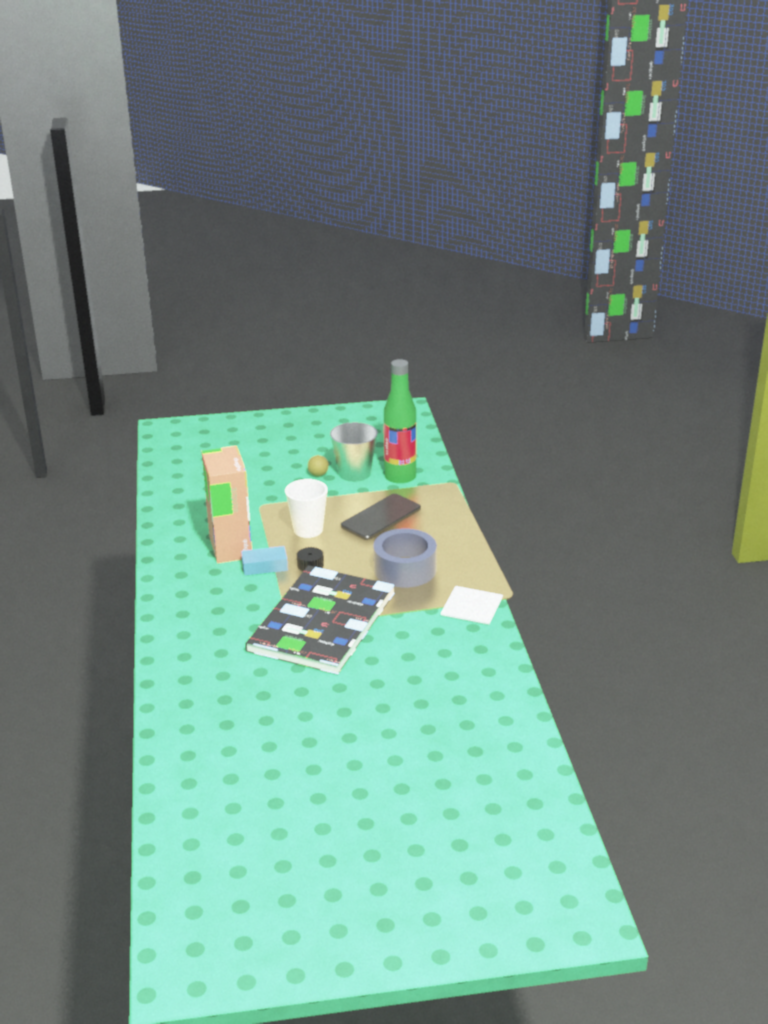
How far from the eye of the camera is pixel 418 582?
2160mm

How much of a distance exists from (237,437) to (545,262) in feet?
10.234

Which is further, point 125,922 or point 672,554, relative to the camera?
point 672,554

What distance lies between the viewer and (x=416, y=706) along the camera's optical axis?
1.908 m

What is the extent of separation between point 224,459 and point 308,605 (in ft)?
0.957

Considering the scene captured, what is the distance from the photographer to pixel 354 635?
2.022 m

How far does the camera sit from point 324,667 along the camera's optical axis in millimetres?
1975

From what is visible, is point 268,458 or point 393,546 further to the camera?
point 268,458

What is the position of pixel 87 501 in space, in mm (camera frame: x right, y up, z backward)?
(-880, 31, -3930)

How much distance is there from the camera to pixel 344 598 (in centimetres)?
210.6

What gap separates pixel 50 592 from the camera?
3.529 m

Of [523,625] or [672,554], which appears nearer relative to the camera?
[523,625]

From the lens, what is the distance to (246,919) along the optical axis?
157.8 cm

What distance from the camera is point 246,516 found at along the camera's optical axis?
2.198 m

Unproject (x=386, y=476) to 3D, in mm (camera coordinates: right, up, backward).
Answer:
(5, 66, -2461)

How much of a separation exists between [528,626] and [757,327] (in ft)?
6.977

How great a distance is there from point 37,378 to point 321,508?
8.764 feet

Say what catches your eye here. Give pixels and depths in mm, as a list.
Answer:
- block (264,560): 2190 mm
